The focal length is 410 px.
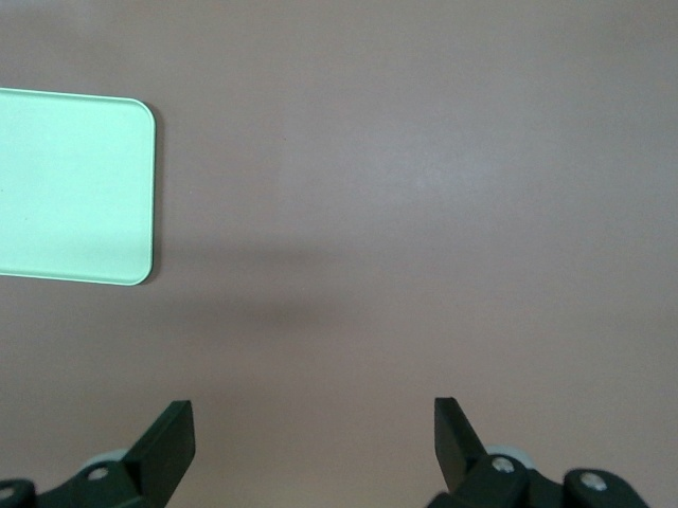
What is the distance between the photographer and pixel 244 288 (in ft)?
1.99

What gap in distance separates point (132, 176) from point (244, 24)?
26.3cm

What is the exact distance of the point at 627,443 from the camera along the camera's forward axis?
623 millimetres

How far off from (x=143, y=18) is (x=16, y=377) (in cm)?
57.5

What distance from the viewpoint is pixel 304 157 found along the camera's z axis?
22.73 inches

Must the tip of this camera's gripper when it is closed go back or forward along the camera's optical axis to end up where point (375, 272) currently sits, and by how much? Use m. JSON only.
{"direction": "forward", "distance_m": 0.434}

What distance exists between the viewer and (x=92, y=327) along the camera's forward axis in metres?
0.62

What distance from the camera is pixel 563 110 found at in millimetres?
558

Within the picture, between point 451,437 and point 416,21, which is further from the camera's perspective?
point 416,21

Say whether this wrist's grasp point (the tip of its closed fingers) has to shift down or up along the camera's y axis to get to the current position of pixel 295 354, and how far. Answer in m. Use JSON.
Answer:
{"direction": "down", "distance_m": 0.089}

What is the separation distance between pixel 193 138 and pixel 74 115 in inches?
6.80

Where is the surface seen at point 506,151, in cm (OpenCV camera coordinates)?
(23.0, -14.5, 56.8)

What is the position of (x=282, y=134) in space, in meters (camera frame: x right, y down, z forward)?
(-0.083, -0.169, 0.574)

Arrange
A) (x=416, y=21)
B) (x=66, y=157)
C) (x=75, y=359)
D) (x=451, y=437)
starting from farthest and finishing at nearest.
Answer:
(x=75, y=359)
(x=66, y=157)
(x=416, y=21)
(x=451, y=437)

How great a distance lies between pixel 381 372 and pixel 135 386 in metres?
0.38

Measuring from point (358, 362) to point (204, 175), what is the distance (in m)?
0.35

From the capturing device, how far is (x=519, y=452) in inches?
24.80

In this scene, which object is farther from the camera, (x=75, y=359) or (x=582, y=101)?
(x=75, y=359)

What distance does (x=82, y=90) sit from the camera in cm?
57.3

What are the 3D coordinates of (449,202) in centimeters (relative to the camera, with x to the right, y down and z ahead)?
(15.3, -7.5, 58.0)

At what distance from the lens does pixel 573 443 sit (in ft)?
2.05

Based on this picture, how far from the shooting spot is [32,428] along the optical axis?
0.65m

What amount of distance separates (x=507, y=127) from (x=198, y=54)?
43.9 centimetres

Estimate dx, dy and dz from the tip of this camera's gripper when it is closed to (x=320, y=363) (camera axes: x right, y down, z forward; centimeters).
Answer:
(-2.1, 10.3, 45.5)

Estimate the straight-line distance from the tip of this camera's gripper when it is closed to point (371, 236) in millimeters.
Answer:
439

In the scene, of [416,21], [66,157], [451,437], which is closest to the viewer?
[451,437]

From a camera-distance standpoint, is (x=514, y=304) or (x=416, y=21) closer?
(x=416, y=21)
